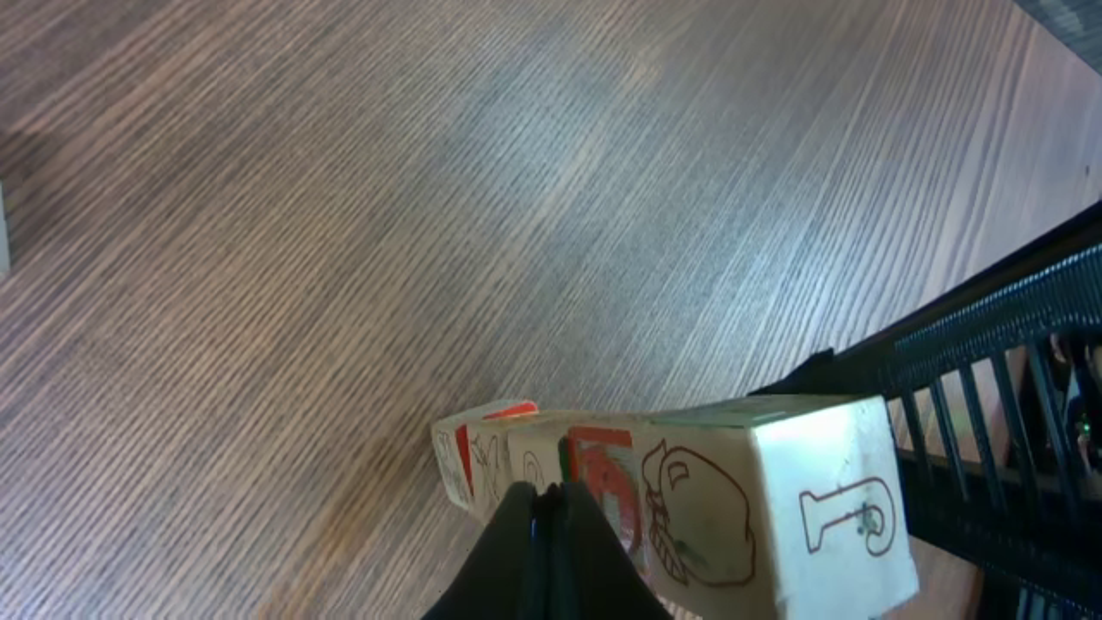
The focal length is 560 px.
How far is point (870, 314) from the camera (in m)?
0.328
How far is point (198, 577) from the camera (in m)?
0.167
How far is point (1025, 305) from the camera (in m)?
0.084
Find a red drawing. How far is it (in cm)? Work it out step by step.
Position in the image: (698, 534)
Opposite edges: (694, 451), (705, 585)
Apparent size = √((705 - 694)² + (585 - 451)²) = 134 px
Physical size ≈ 2.0 cm
Distance = focal length × physical size / apparent size = 560 × 2.0 / 134 = 8.4 cm
